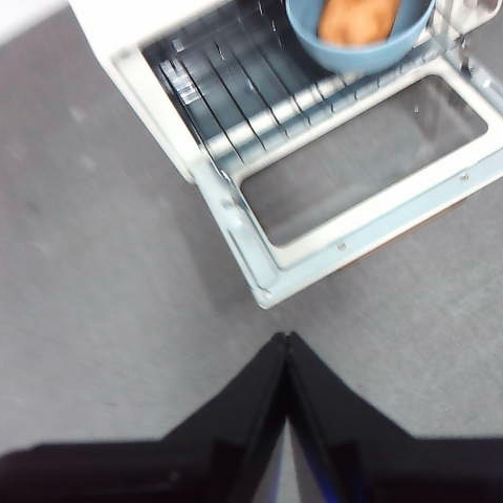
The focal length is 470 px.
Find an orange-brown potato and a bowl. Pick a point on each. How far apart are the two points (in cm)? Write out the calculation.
Orange-brown potato: pixel (348, 21), depth ≈ 39.9 cm
Bowl: pixel (372, 58), depth ≈ 41.5 cm
Difference across the image ≈ 3.3 cm
Depth difference = 41.5 - 39.9 = 1.6 cm
Straight-line distance = sqrt(difference across the image^2 + depth difference^2) = sqrt(3.3^2 + 1.6^2) = 3.7 cm
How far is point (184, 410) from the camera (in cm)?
41.5
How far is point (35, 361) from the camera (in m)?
0.454
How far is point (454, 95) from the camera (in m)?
0.486
